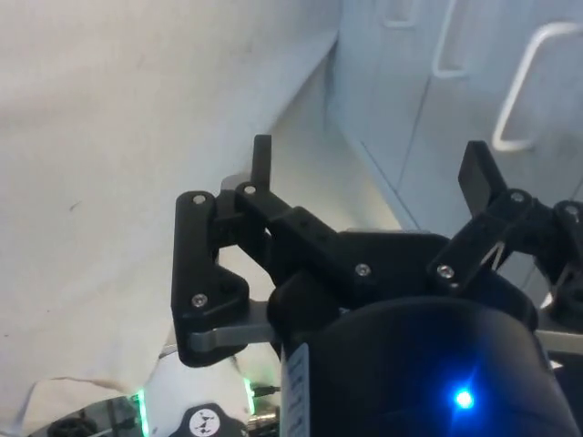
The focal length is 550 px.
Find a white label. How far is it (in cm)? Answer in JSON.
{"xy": [205, 421], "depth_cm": 71.0}
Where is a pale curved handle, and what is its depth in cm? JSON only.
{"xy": [549, 31], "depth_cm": 24.5}
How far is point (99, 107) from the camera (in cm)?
52.2
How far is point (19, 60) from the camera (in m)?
0.47
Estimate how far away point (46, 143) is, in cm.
53.0
